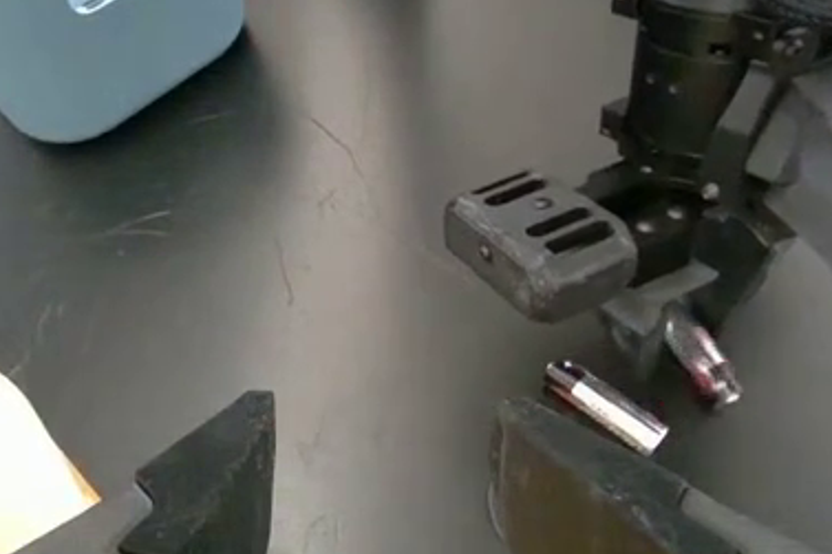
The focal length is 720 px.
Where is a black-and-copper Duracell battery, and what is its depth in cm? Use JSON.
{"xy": [572, 385], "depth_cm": 30.3}
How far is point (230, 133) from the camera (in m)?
0.424
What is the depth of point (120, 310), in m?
0.367
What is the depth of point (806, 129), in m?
0.197
